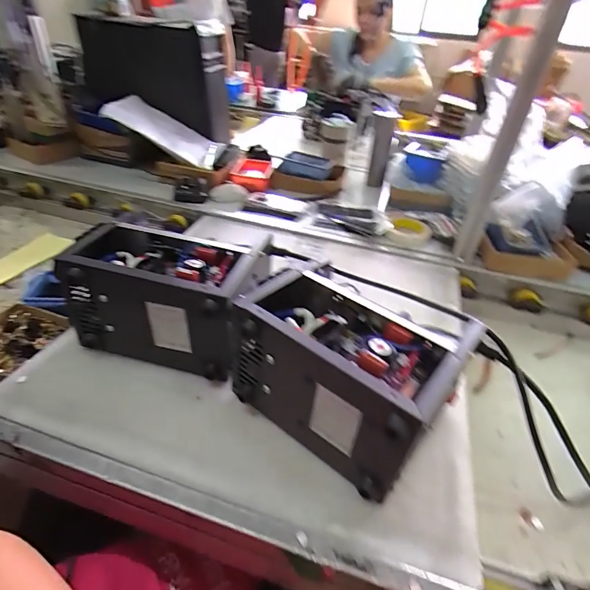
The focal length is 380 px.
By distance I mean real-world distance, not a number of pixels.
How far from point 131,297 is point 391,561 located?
40.8cm

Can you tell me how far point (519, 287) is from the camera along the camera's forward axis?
30.97 inches

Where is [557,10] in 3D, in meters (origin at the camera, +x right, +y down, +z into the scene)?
(0.405, -0.439, 0.583)

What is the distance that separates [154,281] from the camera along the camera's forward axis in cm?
45.3

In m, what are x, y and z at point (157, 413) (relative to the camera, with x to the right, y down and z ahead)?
(-0.174, 0.150, 0.476)

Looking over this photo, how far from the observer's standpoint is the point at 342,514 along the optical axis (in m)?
0.397

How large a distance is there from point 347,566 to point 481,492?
0.248 m

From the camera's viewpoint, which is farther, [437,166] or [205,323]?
[437,166]

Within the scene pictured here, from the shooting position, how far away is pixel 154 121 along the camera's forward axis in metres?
1.024

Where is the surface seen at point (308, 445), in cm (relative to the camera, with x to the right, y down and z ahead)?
(1.6, 17.9, 44.8)

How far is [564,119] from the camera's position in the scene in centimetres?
189.3

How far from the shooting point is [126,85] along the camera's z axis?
3.741ft

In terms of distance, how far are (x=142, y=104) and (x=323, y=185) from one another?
0.538 meters

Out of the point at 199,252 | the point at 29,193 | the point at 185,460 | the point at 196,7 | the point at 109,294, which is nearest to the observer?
the point at 185,460

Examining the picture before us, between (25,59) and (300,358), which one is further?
(25,59)

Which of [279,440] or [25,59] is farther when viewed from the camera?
[25,59]

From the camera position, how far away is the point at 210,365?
50.8 centimetres

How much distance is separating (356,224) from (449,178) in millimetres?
302

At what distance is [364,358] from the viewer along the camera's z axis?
1.287 ft

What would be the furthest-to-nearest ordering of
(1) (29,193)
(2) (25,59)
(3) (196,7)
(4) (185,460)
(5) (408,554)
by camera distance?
(3) (196,7) > (1) (29,193) > (2) (25,59) > (4) (185,460) > (5) (408,554)

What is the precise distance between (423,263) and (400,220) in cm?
16.0

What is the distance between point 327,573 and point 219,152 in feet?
3.375

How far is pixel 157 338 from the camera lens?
0.504m
